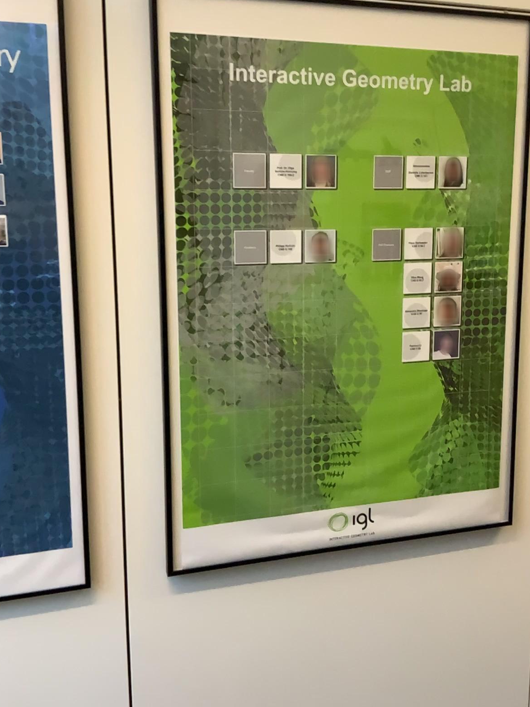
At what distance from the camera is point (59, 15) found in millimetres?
1433

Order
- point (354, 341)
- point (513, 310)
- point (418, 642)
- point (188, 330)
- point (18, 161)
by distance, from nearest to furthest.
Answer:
point (18, 161), point (188, 330), point (354, 341), point (513, 310), point (418, 642)

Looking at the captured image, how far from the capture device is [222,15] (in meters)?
1.51

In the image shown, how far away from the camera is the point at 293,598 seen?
1.85m

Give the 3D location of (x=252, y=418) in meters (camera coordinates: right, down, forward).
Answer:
(-0.03, 0.15, 1.70)

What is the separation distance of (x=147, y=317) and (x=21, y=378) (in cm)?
29

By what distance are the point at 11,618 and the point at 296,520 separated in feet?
2.22

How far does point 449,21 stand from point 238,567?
1.39m

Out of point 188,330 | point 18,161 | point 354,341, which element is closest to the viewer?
point 18,161

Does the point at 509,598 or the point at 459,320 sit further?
the point at 509,598

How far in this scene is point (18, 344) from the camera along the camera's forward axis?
1.52 meters

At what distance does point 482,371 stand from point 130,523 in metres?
0.95

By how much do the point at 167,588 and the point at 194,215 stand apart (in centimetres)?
87

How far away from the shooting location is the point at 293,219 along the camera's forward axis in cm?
163

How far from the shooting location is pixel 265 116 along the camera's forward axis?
1.57 m

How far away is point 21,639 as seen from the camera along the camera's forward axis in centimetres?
167

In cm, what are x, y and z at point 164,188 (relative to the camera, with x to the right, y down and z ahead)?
(-22, -35, 154)

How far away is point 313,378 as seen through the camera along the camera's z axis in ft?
5.64

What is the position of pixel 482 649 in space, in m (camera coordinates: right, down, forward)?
(0.61, 0.82, 2.05)

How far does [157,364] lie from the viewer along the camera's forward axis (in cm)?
162

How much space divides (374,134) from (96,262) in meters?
0.70

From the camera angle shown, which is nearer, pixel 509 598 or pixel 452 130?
pixel 452 130
